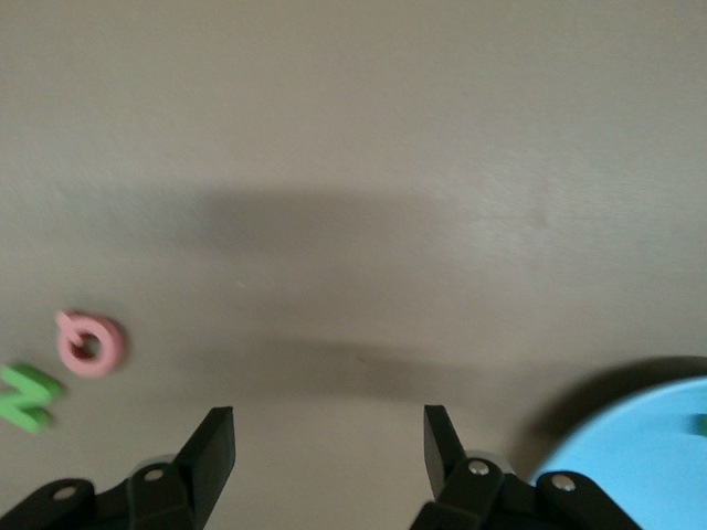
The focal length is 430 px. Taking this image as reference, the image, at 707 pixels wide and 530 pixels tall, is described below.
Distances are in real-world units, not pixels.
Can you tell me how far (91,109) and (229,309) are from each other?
0.417 feet

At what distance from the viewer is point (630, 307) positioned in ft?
0.677

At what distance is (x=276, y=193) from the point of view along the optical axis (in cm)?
21.7

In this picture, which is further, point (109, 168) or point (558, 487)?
point (109, 168)

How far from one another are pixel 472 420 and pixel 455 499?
13.4cm

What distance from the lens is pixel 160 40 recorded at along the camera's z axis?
0.702ft

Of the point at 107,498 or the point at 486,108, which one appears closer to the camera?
the point at 107,498

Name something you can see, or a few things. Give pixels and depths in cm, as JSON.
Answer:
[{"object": "blue plate", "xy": [645, 457], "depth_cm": 20.9}]

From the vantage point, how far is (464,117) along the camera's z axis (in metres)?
0.204

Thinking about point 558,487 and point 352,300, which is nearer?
point 558,487

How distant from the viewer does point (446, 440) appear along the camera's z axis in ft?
0.414

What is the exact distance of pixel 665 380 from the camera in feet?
0.684

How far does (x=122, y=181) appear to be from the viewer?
0.225 m

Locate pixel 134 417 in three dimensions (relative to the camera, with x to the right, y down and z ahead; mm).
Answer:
(-126, 86, 240)

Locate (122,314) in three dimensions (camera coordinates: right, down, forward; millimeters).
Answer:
(-129, 26, 234)

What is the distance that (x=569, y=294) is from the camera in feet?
0.685

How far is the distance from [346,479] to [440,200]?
6.18 inches

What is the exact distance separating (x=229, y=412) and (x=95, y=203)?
15.0cm
